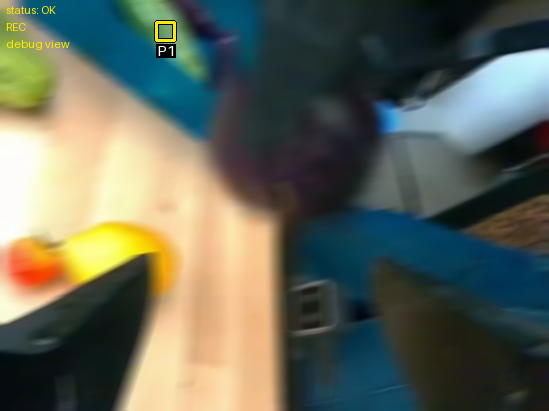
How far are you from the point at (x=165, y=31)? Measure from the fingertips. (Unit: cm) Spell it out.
thirty-four centimetres
